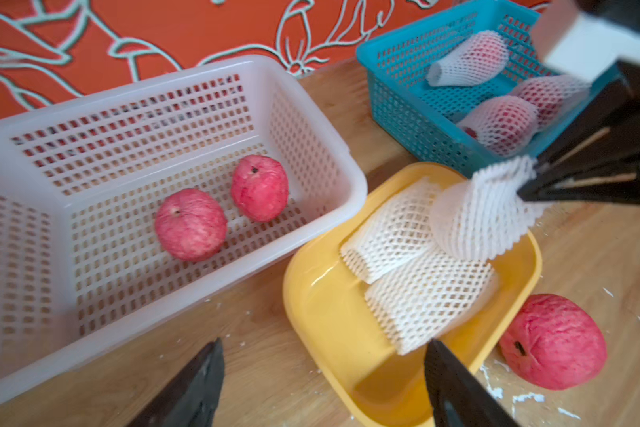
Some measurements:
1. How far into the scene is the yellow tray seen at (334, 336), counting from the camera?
27.2 centimetres
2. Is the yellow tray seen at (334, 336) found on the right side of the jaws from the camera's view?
yes
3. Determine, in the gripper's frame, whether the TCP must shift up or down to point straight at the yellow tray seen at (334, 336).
down
